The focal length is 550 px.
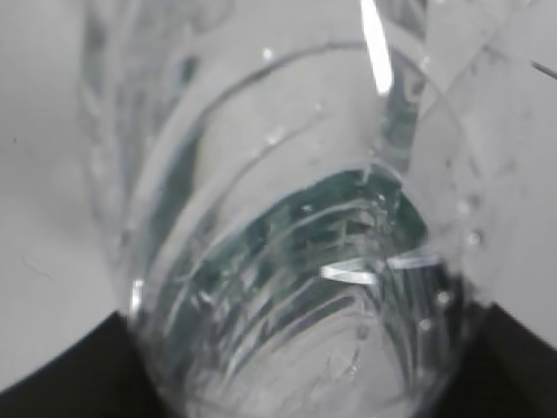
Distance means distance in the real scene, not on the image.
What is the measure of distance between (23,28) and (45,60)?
1.5 cm

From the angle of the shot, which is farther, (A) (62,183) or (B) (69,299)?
(B) (69,299)

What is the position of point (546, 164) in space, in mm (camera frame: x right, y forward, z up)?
(222, 447, 37)

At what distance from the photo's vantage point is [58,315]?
11.64 inches

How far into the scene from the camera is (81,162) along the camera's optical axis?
0.805ft

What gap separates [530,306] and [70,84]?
35.0 centimetres

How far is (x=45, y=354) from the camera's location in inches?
12.09

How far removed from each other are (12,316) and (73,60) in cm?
13.1

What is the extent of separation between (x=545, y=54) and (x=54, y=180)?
438mm

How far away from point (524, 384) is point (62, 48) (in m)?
0.19

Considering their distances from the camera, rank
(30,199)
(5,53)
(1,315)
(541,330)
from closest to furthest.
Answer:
1. (5,53)
2. (30,199)
3. (1,315)
4. (541,330)

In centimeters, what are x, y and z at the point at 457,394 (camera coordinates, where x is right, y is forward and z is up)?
(2.8, 8.9, -2.9)

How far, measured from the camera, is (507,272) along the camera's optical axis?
42.2 cm

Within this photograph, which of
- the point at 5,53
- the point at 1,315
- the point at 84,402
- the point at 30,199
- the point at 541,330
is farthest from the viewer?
the point at 541,330

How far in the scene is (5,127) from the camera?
0.21 metres

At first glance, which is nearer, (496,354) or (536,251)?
(496,354)

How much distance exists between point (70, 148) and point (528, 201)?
1.161ft

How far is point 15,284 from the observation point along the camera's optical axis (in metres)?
0.26

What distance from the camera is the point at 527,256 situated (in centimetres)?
42.3

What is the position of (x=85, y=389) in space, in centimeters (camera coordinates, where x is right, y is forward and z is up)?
(-2.5, 7.4, -2.3)

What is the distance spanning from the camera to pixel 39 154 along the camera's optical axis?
22.9 cm

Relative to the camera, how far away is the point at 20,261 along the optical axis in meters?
0.26
